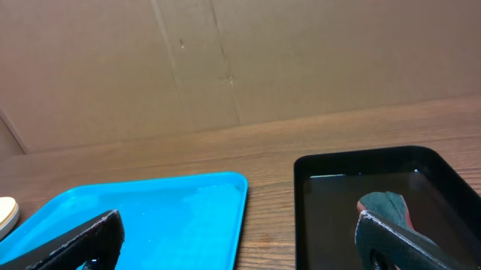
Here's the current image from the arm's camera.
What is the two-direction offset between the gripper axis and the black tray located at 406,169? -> 242 mm right, then 121 mm down
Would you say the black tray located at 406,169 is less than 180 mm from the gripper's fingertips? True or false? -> false
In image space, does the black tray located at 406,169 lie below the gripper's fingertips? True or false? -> false
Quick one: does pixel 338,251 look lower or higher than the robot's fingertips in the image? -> lower
